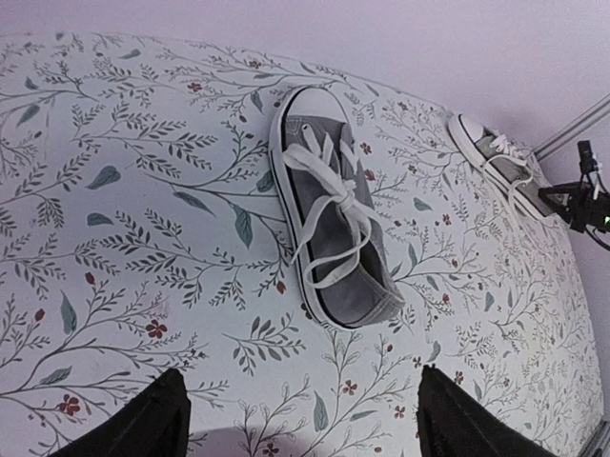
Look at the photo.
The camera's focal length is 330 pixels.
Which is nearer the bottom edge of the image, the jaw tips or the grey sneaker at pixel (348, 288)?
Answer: the jaw tips
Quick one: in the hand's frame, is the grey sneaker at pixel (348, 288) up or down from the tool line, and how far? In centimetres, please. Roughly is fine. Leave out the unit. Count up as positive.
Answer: -6
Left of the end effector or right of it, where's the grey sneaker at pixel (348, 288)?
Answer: right
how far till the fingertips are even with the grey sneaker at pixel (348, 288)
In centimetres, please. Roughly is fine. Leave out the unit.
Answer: 14
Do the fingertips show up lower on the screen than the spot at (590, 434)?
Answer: no
